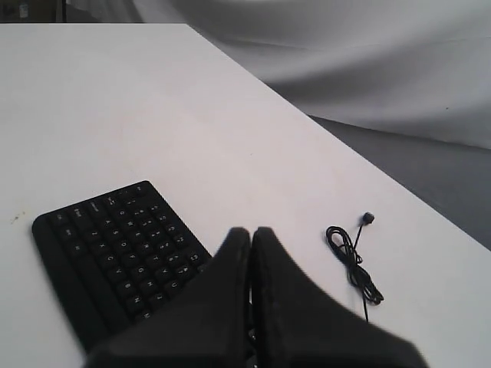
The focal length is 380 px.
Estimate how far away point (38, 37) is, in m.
0.78
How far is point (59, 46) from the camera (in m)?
0.77
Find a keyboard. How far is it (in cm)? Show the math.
Position in the image: (120, 254)
Edge pixels: (54, 288), (182, 220)
Size in pixels = √((182 - 54)² + (288 - 220)²) = 145 px
True size ≈ 14.8 cm
Depth = focal length × true size / size in pixels = 380 × 14.8 / 145 = 38.8 cm
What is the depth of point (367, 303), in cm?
45.3
